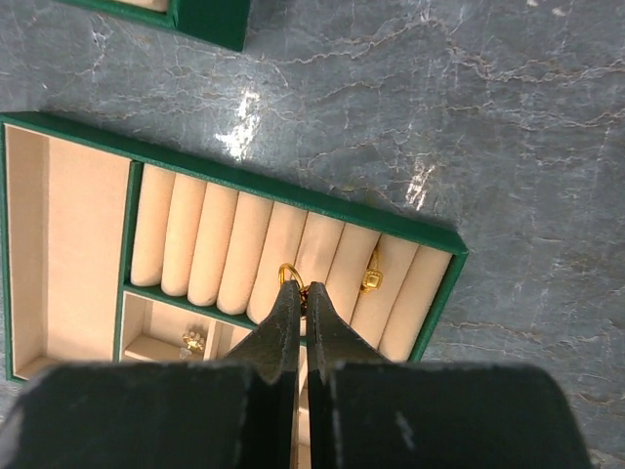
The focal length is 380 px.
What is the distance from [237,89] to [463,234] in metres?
0.122

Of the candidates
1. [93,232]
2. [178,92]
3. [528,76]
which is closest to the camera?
[528,76]

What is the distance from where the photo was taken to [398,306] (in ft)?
0.564

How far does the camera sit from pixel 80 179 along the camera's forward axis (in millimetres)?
193

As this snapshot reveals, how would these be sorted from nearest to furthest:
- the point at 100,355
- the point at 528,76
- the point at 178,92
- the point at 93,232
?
the point at 528,76 → the point at 178,92 → the point at 93,232 → the point at 100,355

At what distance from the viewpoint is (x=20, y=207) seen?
0.189 m

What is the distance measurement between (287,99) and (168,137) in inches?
2.42

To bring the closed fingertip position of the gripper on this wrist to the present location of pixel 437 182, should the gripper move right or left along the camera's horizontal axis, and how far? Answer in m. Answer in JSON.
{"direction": "right", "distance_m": 0.059}

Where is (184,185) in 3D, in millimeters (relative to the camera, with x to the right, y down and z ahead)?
(-56, -22, 170)

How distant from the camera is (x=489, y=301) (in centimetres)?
18.5

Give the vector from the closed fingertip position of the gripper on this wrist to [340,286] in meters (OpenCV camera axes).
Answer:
(0.015, 0.003, 0.024)

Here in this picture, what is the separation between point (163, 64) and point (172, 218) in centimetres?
7.0

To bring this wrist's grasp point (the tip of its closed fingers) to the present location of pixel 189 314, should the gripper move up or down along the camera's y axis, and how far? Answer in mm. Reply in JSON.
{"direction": "down", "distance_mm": 22}

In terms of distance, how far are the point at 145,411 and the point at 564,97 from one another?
0.181 m

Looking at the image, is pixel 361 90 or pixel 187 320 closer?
pixel 361 90

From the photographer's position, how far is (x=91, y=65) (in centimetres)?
17.8

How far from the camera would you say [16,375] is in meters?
0.221

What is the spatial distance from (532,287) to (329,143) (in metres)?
0.117

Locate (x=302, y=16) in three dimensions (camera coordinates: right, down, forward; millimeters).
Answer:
(-4, -91, 157)

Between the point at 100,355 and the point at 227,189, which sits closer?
the point at 227,189

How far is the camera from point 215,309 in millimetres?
187

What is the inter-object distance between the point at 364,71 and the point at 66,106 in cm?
14.6

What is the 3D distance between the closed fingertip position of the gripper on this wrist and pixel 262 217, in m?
0.040

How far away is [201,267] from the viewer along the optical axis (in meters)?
0.181

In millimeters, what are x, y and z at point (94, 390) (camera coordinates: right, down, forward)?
(-19, 13, 32)

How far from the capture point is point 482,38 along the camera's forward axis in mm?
150
